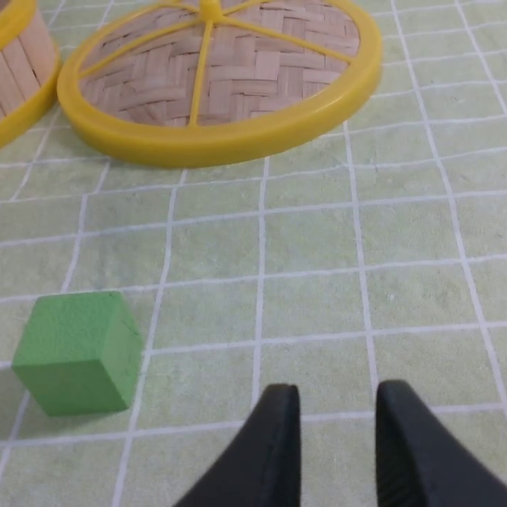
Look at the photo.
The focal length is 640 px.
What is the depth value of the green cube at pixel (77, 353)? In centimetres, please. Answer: 23.7
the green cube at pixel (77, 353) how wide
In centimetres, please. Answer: 5.3
